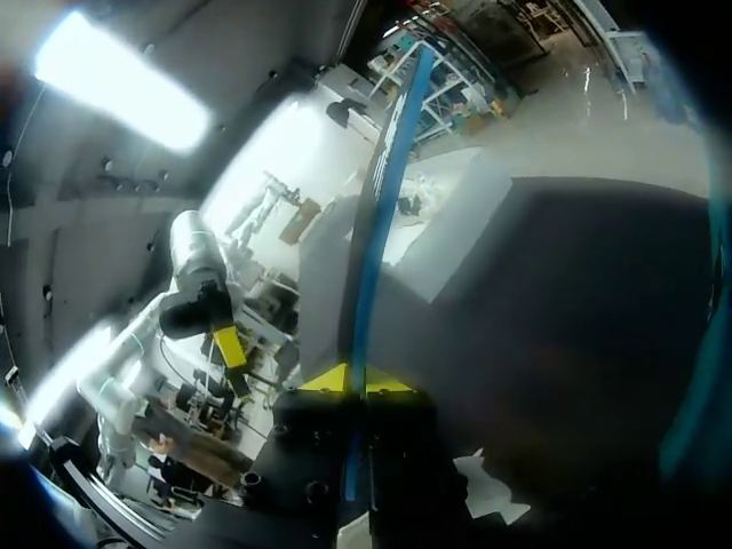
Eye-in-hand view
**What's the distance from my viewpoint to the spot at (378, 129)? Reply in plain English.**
Relative to the camera, the spot at (378, 129) sits at a depth of 4205 mm.

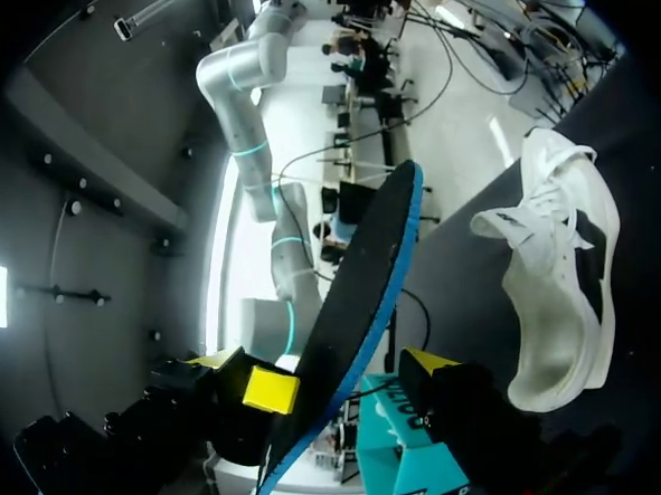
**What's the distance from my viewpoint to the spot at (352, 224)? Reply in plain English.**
Relative to the camera, the spot at (352, 224) sits at a depth of 2117 mm.

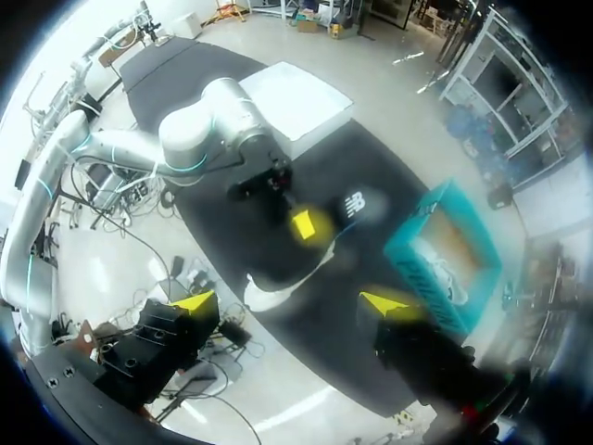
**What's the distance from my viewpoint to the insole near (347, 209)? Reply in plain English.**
Relative to the camera, the insole near (347, 209) sits at a depth of 325 mm.

